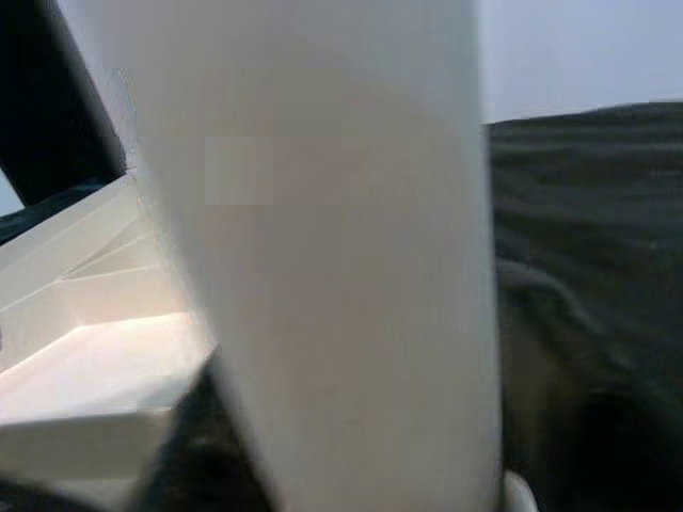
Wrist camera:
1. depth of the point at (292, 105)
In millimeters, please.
Depth: 56 mm.
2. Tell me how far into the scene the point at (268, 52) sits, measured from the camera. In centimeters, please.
The camera is 5.4 cm from the point at (268, 52).
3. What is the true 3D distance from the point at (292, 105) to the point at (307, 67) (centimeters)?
Roughly 0.5 cm in a straight line.
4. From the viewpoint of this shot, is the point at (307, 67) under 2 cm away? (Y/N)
N
